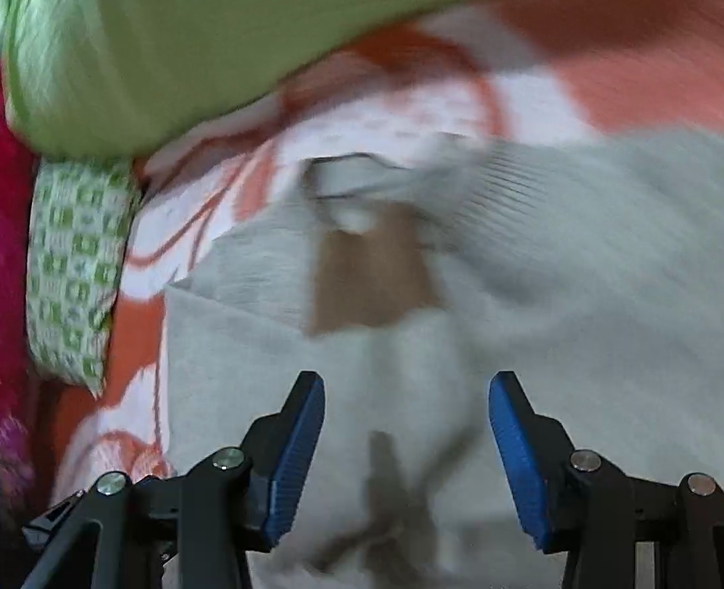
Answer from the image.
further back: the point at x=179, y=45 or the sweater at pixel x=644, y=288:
The point at x=179, y=45
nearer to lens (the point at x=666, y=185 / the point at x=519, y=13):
The point at x=666, y=185
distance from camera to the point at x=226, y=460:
81 mm
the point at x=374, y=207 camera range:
247 mm
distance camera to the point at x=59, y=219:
483 mm
